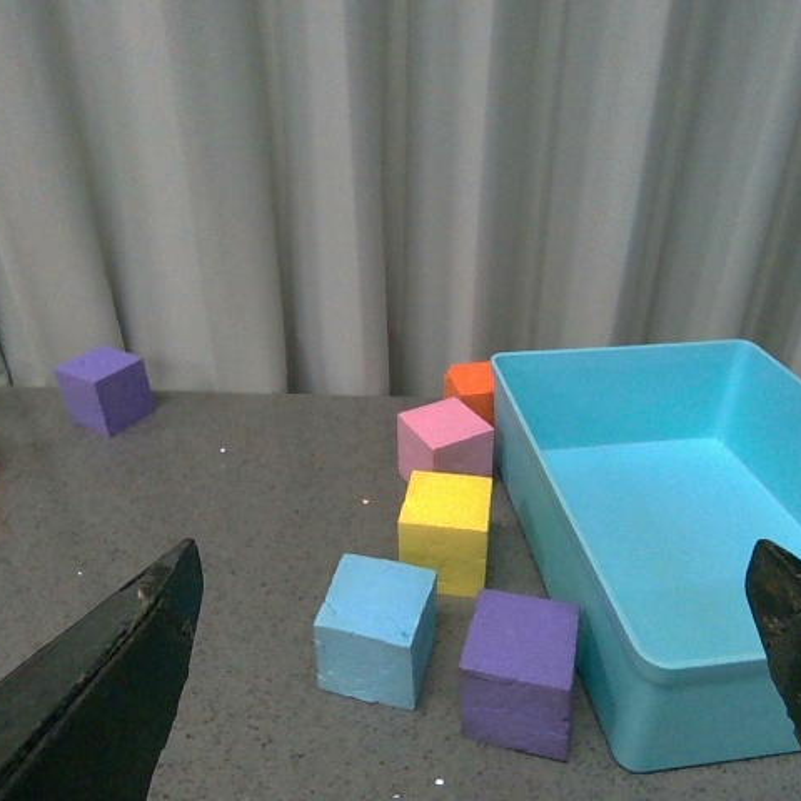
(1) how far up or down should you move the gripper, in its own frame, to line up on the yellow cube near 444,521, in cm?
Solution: 21.6 centimetres down
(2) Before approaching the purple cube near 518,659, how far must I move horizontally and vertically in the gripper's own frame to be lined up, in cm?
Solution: 5.0 centimetres to the right / 22.0 centimetres down
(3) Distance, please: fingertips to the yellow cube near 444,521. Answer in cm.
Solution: 34.5 centimetres
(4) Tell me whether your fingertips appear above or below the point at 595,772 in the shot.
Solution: above
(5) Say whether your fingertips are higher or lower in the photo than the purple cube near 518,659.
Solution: higher
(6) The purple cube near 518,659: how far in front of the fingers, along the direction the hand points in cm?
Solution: 16.1 centimetres
